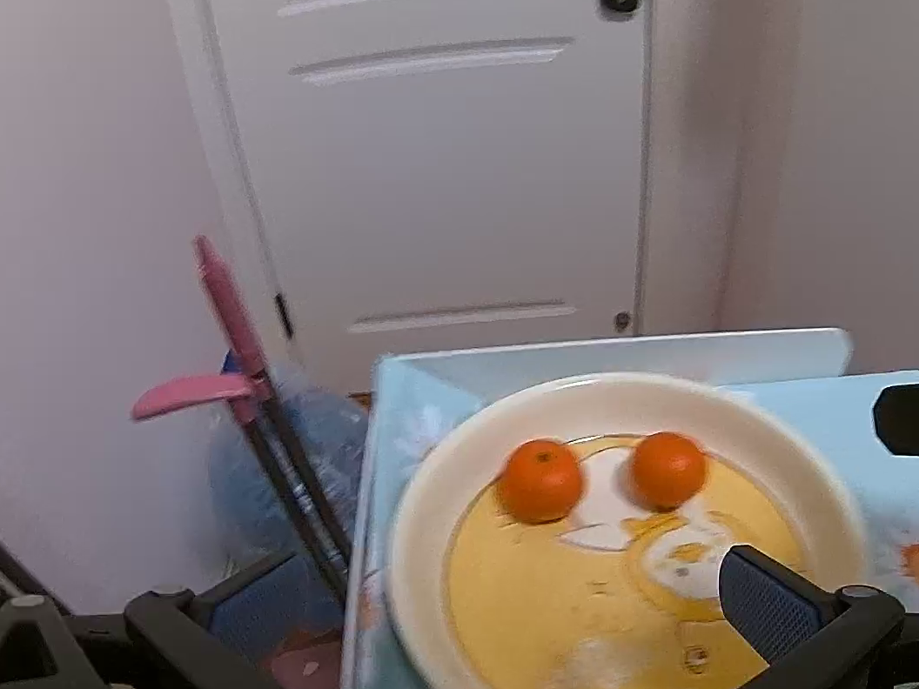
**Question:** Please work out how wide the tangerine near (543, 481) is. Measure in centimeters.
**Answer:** 3.8 centimetres

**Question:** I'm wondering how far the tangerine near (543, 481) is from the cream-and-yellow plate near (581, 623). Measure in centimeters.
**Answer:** 6.4 centimetres

